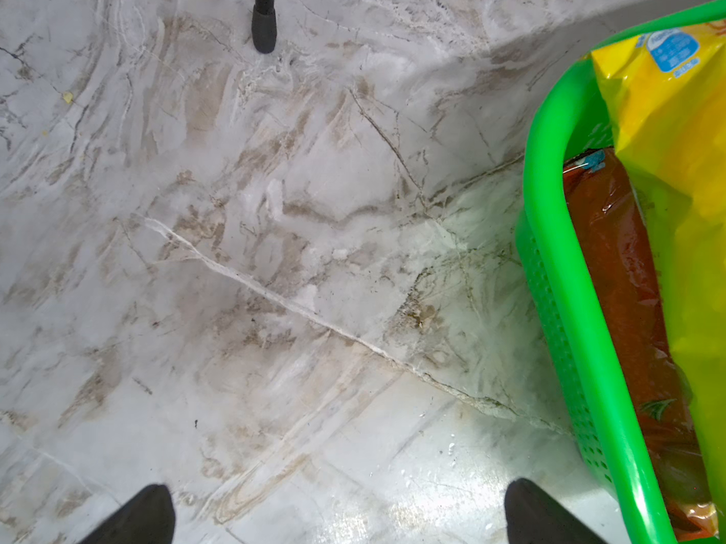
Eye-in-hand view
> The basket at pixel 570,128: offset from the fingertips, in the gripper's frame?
10.5 centimetres to the right, then 8.4 centimetres up, then 11.0 centimetres forward
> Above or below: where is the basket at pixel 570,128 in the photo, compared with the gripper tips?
above
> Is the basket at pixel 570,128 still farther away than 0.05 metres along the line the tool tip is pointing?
yes
